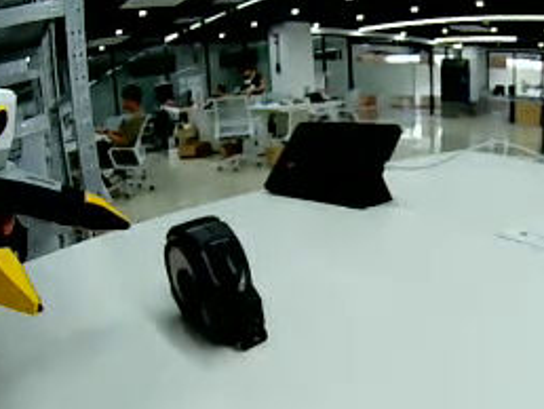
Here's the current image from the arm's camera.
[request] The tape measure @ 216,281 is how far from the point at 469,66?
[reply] 5.53 m
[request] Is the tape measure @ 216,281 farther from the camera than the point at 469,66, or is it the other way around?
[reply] the point at 469,66
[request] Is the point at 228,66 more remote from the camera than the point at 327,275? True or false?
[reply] true
